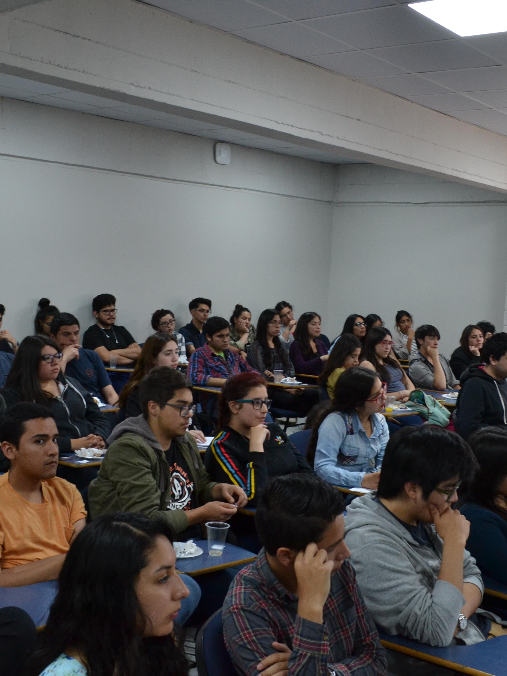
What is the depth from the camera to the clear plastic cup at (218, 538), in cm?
246.9
